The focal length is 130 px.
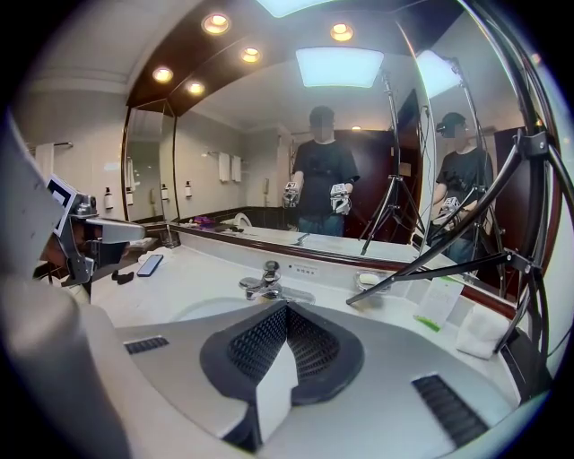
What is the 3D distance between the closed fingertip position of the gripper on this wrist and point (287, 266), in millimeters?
387

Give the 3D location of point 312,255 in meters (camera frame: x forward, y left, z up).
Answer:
(0.432, -0.079, -0.081)

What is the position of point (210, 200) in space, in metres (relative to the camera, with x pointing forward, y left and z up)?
(1.537, 0.973, 0.383)

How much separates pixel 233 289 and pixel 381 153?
2.01m

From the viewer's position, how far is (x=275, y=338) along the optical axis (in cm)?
8.8

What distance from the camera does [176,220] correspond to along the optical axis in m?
1.15

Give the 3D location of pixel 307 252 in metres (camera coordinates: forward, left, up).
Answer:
(0.440, -0.062, -0.071)

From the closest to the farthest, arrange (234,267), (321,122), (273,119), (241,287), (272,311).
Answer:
(272,311) < (241,287) < (234,267) < (321,122) < (273,119)

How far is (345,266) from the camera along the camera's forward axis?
39.9 cm

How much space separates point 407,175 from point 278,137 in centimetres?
188.3

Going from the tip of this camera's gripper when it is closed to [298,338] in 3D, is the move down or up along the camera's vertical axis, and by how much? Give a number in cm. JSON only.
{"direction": "down", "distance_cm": 2.9}

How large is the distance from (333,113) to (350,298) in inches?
48.29

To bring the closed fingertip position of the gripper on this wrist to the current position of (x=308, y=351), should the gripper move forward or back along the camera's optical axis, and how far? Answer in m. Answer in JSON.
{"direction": "back", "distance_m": 0.030}

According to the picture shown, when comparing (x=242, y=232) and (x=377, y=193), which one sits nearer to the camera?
(x=242, y=232)

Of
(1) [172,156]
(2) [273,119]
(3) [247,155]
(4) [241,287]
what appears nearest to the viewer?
(4) [241,287]

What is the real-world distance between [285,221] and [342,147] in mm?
1627

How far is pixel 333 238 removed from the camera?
0.96m

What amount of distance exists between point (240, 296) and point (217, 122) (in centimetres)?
206.1

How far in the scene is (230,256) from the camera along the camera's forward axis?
59.3 centimetres

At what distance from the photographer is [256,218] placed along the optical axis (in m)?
2.20

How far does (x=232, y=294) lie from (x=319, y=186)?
3.057ft

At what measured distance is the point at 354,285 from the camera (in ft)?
1.32

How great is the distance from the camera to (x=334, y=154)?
92.2 centimetres

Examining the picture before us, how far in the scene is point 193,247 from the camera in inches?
28.32

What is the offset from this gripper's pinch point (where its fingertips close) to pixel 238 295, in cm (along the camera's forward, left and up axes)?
(29.7, 15.6, -15.8)

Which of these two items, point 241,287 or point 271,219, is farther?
point 271,219

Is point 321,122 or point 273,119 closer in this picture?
point 321,122
